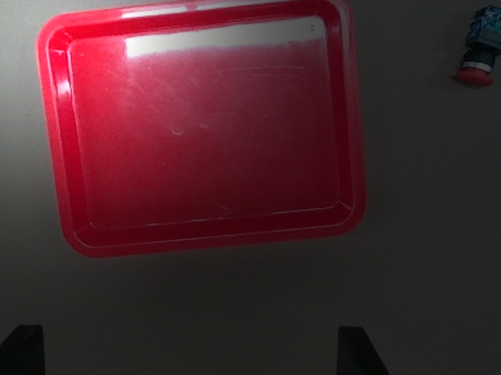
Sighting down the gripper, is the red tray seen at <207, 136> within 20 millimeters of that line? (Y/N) N.
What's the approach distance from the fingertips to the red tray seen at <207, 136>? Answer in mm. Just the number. 394
